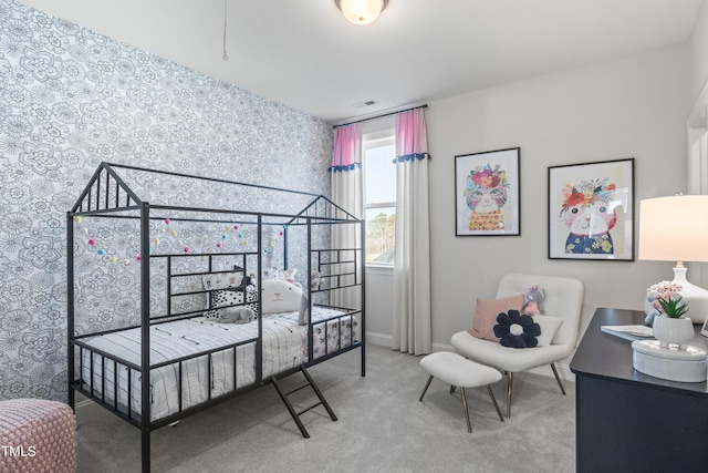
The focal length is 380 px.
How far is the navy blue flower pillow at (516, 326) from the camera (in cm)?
274.8
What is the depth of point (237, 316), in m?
2.777
